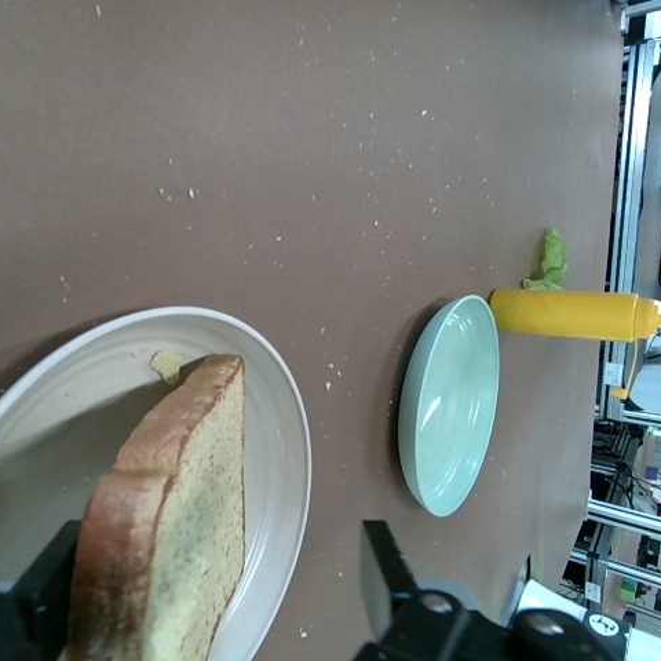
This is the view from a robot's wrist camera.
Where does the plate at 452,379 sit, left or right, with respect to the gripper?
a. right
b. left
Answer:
a. right
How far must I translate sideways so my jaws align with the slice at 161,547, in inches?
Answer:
left by 0.6 inches
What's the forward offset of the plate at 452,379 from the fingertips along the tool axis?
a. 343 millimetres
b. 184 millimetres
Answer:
a. 343 millimetres
